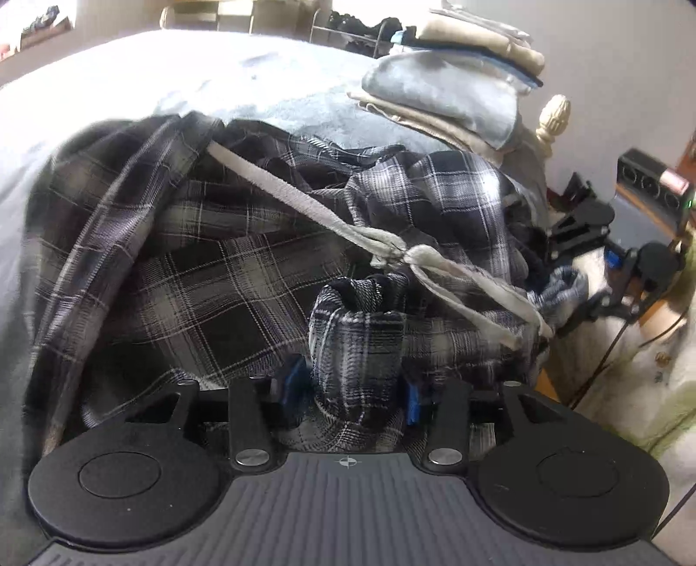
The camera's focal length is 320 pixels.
From where the picture was taken, the surface at 302,19 is about 151.7 centimeters away.
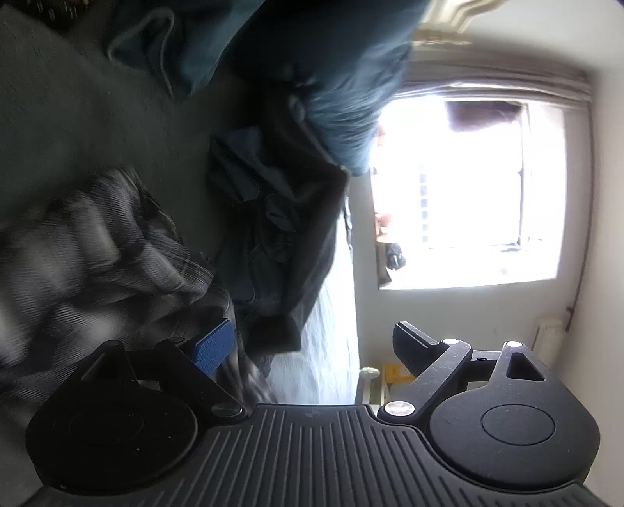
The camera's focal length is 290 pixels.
From where the picture was taken, the surface at 417,190 is about 240.6 centimeters away.
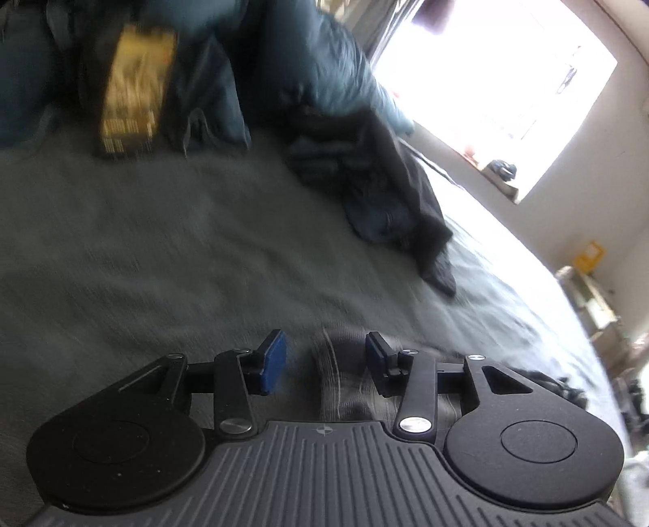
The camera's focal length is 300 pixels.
From where the picture was taken, the surface at 327,219 is about 38.8 centimeters away.
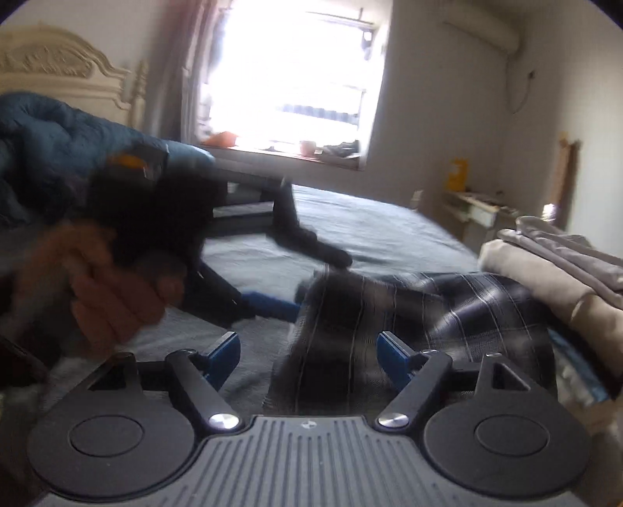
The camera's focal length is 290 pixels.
From where the picture was taken, the surface at 417,91 is about 191.6 centimeters away.
